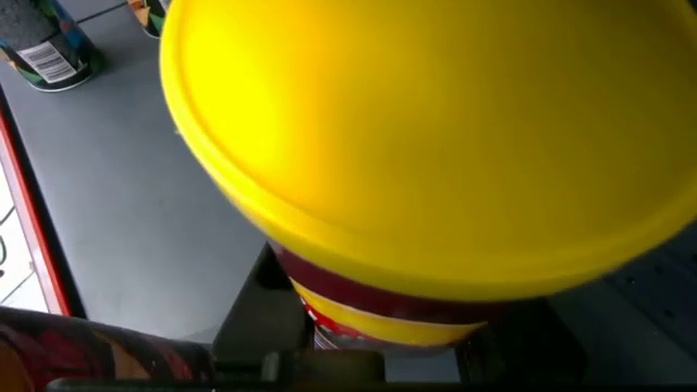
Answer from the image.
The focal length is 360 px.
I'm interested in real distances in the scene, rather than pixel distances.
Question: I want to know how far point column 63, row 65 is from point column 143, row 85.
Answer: Somewhere around 2.4 inches.

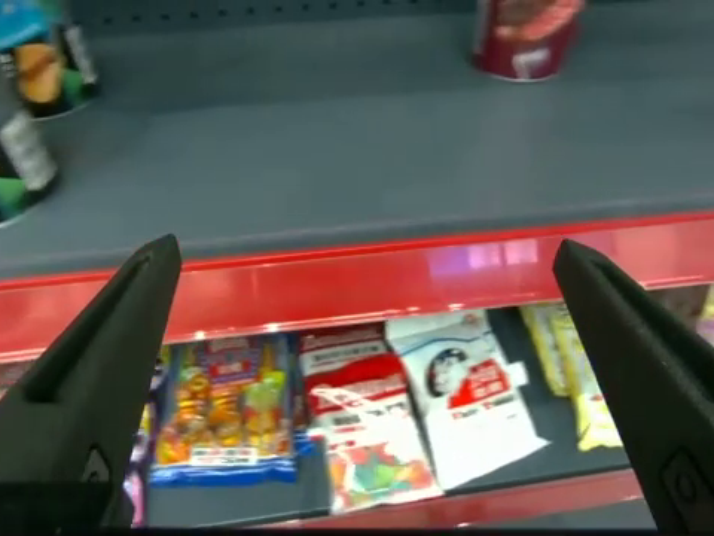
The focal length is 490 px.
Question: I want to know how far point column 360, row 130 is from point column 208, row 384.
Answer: Somewhere around 16.1 inches.

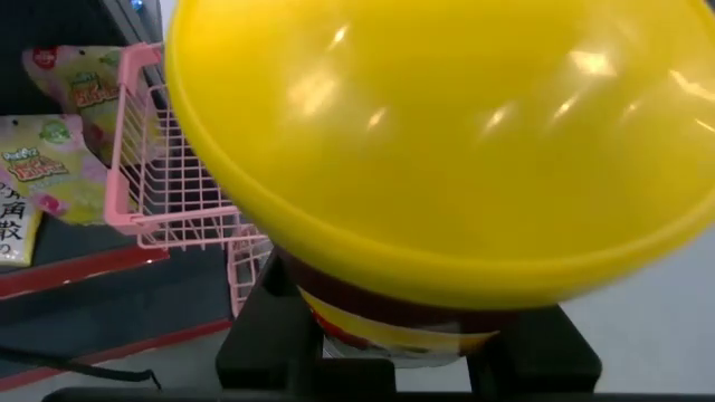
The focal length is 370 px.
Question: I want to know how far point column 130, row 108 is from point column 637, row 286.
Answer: Somewhere around 55.8 inches.

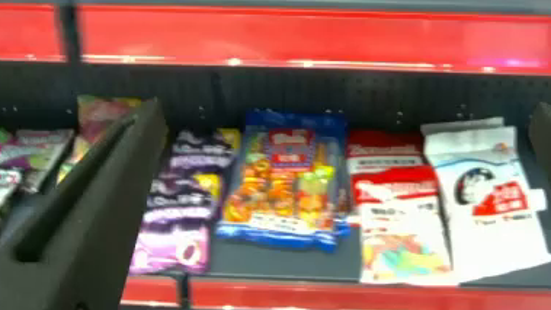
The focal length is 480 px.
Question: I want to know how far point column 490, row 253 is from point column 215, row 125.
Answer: Somewhere around 18.6 inches.

